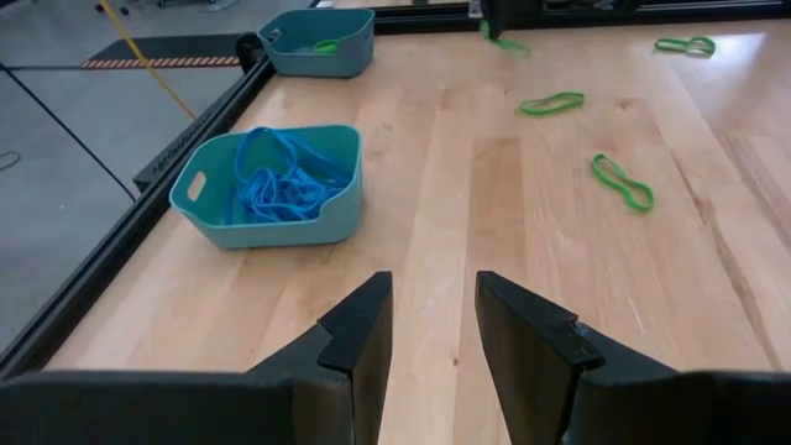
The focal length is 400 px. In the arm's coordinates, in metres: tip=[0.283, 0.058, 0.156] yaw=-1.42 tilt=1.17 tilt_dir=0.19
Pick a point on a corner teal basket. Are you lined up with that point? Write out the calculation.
Corner teal basket: at (334, 140)
Spot straight below the gripper: below the image
Offset right in the image ≈ -0.081 m
Offset up in the image ≈ 0.260 m
Image right, in the arm's axes = (cos(yaw), sin(yaw)) = (cos(-1.42), sin(-1.42)) = (0.150, -0.989)
Image up, in the arm's axes = (-sin(yaw), cos(yaw)) = (0.989, 0.150)
Move = offset right * image right + offset up * image up = -0.081 * (0.150, -0.989) + 0.260 * (0.989, 0.150) = (0.245, 0.119) m
New position = tip + move = (0.283, 0.058) + (0.245, 0.119) = (0.528, 0.177) m
Distance to move = sqrt(0.245^2 + 0.119^2) = 0.272 m
Lined up (within 0.02 m)? 0.272 >= 0.02, so no
